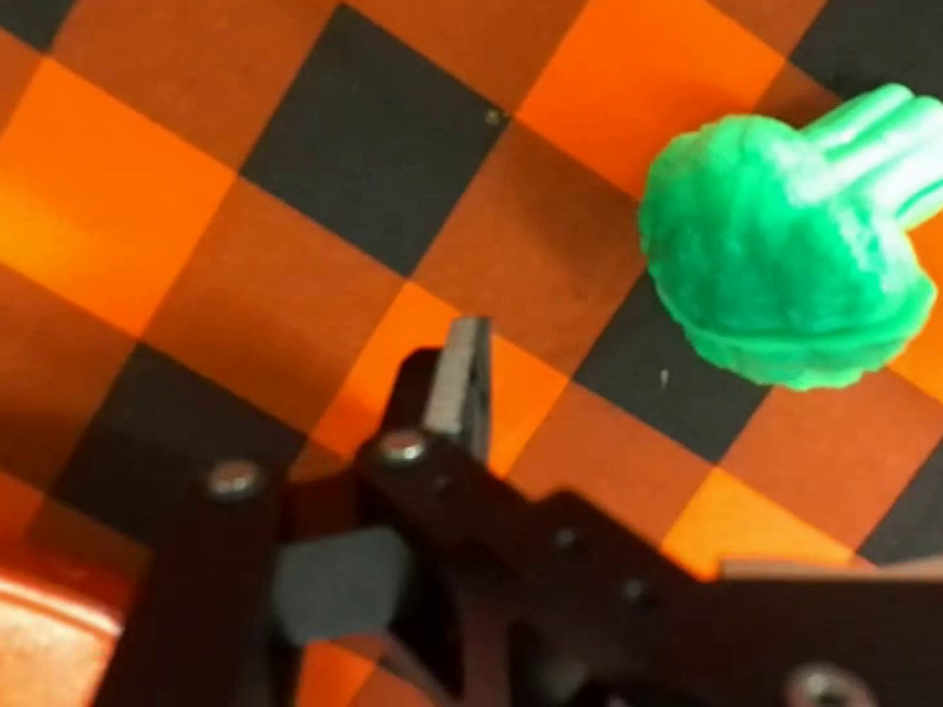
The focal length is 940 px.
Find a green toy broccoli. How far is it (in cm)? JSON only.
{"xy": [781, 210], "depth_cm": 16.7}
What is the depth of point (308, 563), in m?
0.11
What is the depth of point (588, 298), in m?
0.20
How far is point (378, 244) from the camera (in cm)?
19.5
